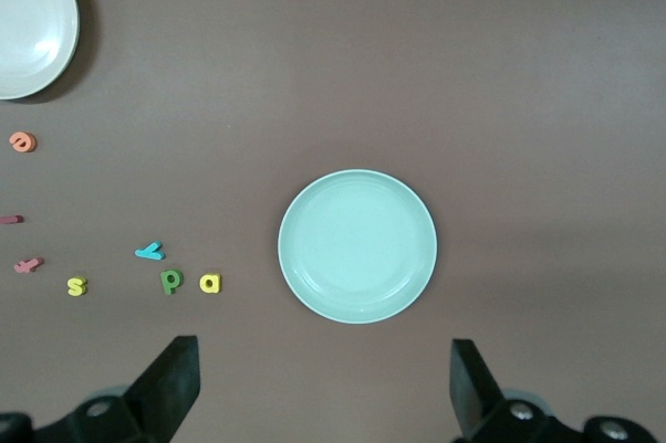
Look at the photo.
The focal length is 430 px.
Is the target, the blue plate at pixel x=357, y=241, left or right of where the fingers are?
right
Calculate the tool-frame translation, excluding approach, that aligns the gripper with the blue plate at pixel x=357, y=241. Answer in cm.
right 1.6cm / down 4.8cm
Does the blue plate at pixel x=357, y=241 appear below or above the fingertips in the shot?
above
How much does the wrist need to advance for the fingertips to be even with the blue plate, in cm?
38.9cm
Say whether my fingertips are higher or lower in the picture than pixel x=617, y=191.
lower
